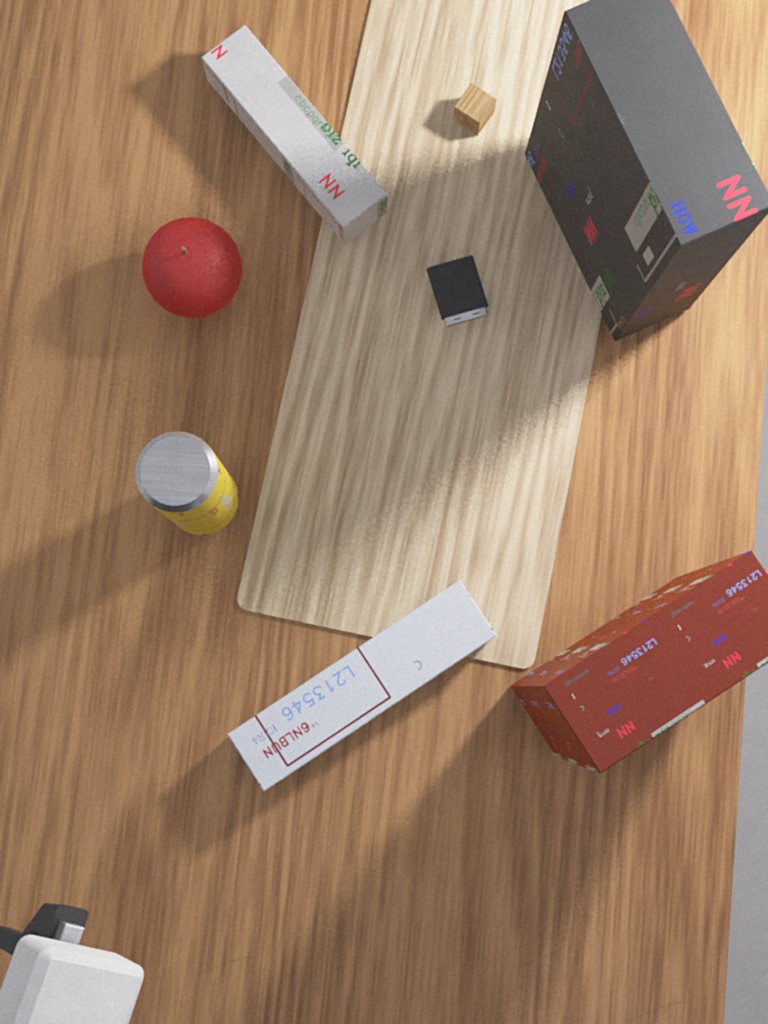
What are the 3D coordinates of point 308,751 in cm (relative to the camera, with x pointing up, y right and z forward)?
(-16.7, -5.3, 90.3)

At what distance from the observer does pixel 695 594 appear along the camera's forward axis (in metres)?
0.762

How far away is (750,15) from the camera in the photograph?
3.335 feet

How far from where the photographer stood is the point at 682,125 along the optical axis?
77.5 centimetres

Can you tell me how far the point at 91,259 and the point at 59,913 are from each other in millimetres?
570

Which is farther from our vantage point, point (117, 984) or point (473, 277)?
point (473, 277)

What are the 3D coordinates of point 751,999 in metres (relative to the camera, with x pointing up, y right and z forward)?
(-0.635, 0.479, 1.691)

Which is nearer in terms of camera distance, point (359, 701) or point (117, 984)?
point (117, 984)

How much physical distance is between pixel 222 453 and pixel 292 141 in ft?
0.775

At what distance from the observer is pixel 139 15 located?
101.4cm

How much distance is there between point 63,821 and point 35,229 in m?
0.444

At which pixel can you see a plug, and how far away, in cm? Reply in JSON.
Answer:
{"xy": [458, 291], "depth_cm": 97.4}

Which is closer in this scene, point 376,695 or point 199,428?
point 376,695

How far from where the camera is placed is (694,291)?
0.922m

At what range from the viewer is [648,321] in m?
0.957

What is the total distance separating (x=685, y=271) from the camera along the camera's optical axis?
841mm

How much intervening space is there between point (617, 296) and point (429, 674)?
11.79 inches

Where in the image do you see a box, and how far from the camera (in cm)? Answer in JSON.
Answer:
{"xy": [641, 161], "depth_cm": 77.2}

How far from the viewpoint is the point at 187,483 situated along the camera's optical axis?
0.830m
